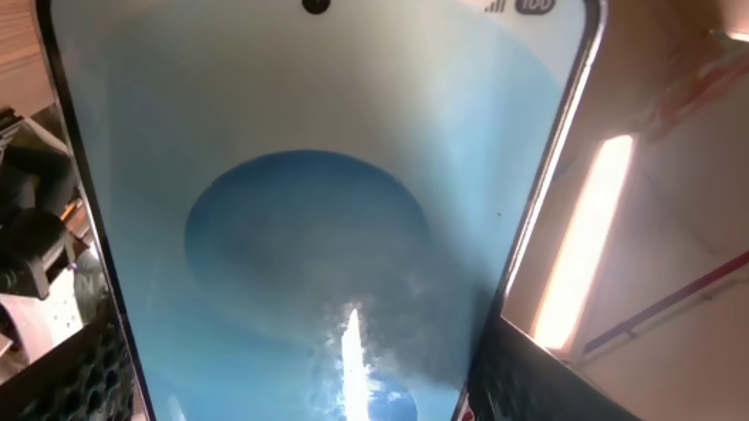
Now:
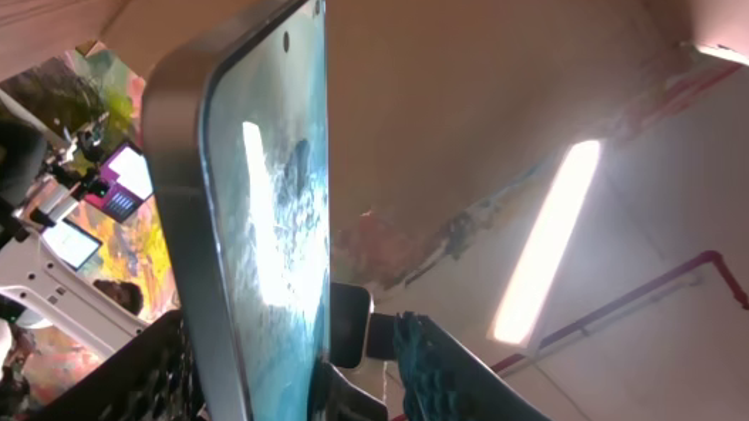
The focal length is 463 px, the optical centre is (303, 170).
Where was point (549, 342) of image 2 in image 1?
[594, 346]
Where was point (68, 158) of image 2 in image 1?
hidden
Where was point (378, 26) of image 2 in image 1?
hidden
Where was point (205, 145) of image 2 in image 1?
moved
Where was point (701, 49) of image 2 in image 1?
[732, 35]
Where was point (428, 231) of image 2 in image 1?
hidden
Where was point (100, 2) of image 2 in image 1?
hidden
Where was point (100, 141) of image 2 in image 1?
hidden
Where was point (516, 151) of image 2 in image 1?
hidden
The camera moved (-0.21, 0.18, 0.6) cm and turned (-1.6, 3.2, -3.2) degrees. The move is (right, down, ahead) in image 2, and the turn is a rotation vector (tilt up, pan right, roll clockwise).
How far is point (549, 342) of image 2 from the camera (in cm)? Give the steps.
In image 1: (594, 346)
Lens distortion: small
Without the rotation = (594, 346) rotated by (1.6, -3.2, 3.2) degrees = (547, 341)
Shift in x = 547 - 549 = -2 px, too small to triangulate
Estimated depth ≈ 213.0 cm
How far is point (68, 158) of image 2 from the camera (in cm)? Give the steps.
In image 1: hidden, so can't triangulate
Estimated depth ≈ 204.0 cm
